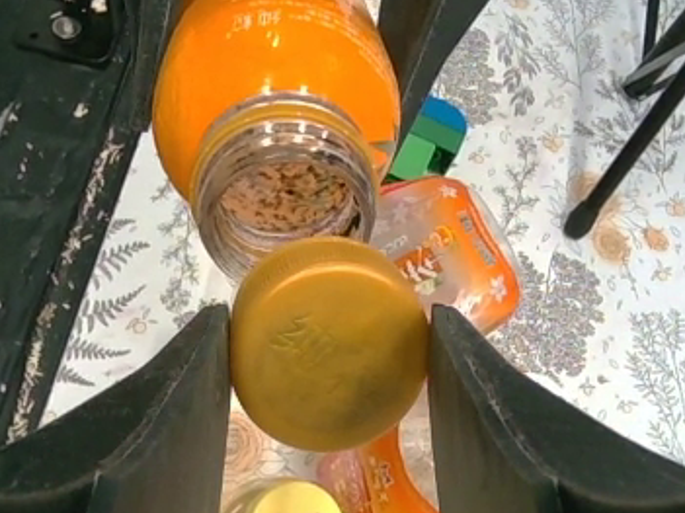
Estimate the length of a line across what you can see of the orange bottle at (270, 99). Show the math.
Actual size: about 5.8 cm
Edges: (154, 132), (389, 66)
Size in the image = sqrt((389 - 154)^2 + (132 - 66)^2) = 244 px
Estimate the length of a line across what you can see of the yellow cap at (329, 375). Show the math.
Actual size: about 4.0 cm
Edges: (329, 238), (329, 449)
Size in the image = 449 - 238 = 211 px
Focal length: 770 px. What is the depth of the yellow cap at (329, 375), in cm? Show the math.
Depth = focal length * actual size / size in the image = 770 * 4.0 / 211 = 14.6 cm
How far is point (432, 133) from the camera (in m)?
0.538
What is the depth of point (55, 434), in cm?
8.6
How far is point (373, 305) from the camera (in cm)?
14.1
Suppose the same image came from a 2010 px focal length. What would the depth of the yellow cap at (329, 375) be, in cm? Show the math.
Depth = focal length * actual size / size in the image = 2010 * 4.0 / 211 = 38.1 cm
